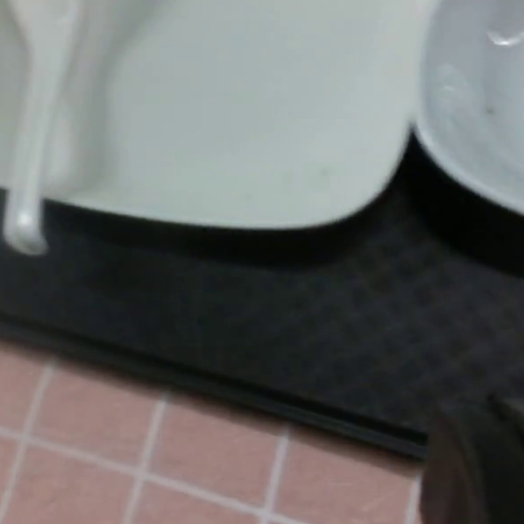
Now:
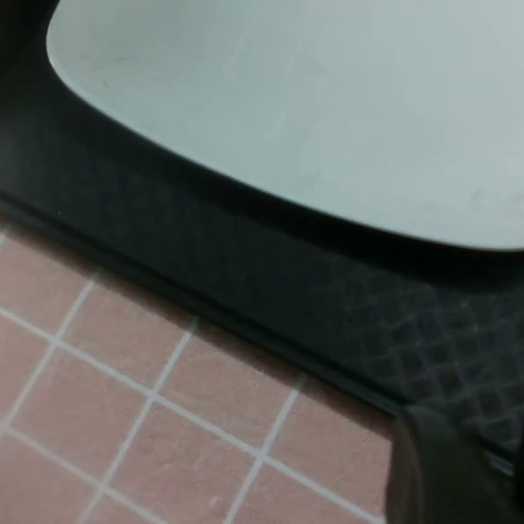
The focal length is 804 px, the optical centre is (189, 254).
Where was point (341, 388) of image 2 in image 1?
[202, 390]
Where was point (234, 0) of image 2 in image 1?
[29, 27]
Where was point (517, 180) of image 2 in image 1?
[327, 154]
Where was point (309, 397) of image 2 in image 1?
[176, 405]
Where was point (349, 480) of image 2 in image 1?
[227, 477]
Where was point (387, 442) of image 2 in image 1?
[258, 433]
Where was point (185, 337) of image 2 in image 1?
[46, 374]
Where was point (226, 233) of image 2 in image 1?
[65, 261]
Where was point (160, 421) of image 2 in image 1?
[36, 462]
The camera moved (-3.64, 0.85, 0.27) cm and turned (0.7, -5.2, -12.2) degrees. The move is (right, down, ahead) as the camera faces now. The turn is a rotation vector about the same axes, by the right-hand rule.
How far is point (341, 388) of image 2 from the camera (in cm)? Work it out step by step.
In image 1: (202, 390)
Lens distortion: small
Without the rotation = (202, 390) rotated by (-0.7, 5.2, 12.2) degrees = (244, 408)
Disparity in x = 244 - 341 = -97 px
Pixels from centre = 244 - 189 = 55 px
Depth = (focal length * move right - pixels from centre * move ahead) / disparity = (804 * (-3.64) - 55 * 0.27) / (-97) = (-2926.56 - 14.85) / (-97) = -2941.41 / (-97) = 30.3 cm
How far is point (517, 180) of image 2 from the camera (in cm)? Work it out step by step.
In image 1: (327, 154)
Lens distortion: small
Without the rotation = (327, 154) rotated by (-0.7, 5.2, 12.2) degrees = (420, 202)
Disparity in x = 420 - 517 = -97 px
Pixels from centre = 420 - 189 = 231 px
Depth = (focal length * move right - pixels from centre * move ahead) / disparity = (804 * (-3.64) - 231 * 0.27) / (-97) = (-2926.56 - 62.37) / (-97) = -2988.93 / (-97) = 30.8 cm
